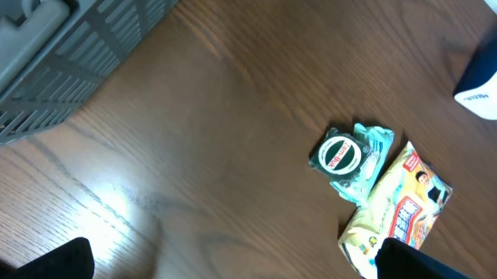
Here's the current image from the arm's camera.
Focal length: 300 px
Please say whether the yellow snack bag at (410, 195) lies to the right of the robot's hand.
Yep.
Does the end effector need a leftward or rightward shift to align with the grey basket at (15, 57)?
left
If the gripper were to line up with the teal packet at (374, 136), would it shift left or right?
right
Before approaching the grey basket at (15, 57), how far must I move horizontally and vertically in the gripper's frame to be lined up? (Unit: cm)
left: 8.8, up: 5.4
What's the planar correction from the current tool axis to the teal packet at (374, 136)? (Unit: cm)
right: 20.3, down: 9.3
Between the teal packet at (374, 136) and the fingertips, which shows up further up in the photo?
The teal packet at (374, 136).
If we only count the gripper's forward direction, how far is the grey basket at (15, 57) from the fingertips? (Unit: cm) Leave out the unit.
5.3
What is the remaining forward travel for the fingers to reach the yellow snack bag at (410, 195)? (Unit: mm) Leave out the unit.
292
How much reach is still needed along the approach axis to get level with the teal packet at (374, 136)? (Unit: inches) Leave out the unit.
12.5
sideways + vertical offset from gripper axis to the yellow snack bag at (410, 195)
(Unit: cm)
right: 26.5, down: 17.7
